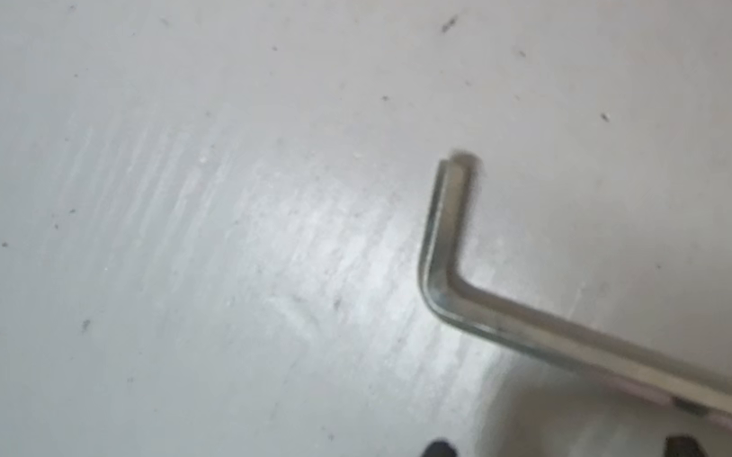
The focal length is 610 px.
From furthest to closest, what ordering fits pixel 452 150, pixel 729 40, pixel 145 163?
pixel 145 163
pixel 452 150
pixel 729 40

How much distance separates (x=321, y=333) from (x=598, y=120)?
0.211ft

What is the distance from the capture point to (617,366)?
0.330 ft

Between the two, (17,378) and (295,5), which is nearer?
(295,5)

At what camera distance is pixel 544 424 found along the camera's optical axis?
0.108 meters

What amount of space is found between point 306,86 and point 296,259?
31 millimetres

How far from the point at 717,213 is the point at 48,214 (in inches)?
5.24

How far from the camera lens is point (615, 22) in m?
0.093

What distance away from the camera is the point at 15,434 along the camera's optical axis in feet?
0.525

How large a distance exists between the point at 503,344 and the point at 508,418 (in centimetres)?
1.2

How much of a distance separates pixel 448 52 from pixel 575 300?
4.7 cm

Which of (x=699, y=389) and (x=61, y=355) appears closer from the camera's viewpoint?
(x=699, y=389)

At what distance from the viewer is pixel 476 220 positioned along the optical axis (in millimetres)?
109

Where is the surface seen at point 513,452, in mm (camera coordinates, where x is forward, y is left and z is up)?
(111, -27, -37)

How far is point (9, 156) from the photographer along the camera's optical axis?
154mm

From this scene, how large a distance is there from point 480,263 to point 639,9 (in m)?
0.051

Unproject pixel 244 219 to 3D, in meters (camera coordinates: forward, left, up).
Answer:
(0.131, 0.021, 0.002)

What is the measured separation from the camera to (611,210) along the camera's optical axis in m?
0.098

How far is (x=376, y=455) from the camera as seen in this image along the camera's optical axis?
0.405 feet

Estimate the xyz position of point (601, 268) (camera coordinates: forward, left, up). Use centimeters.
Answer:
(10.0, -4.0, -0.7)

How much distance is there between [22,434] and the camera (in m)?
0.159

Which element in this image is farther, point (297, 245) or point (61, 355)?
point (61, 355)

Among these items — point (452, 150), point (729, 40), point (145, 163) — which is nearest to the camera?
point (729, 40)
